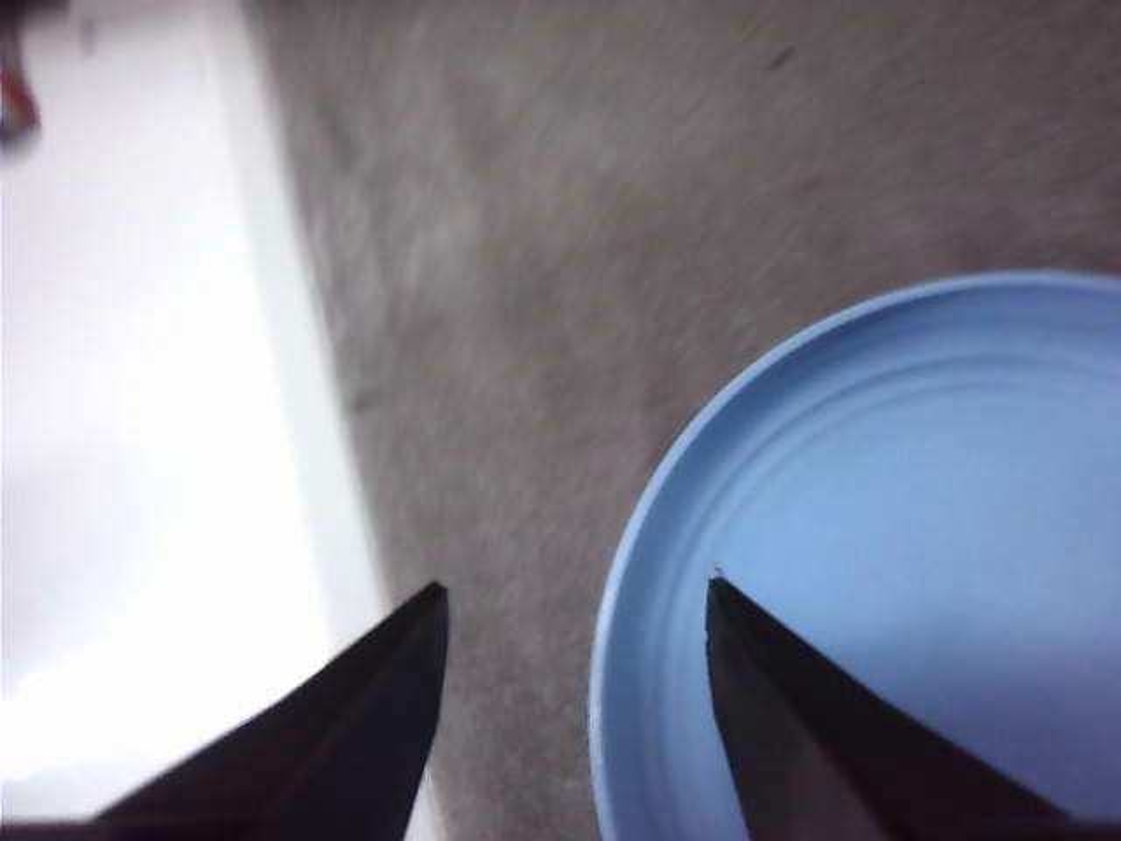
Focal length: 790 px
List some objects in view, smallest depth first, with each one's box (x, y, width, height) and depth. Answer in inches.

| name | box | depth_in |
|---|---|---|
| blue plate | [590, 272, 531, 569] | 7.6 |
| white sink | [0, 0, 389, 820] | 8.4 |

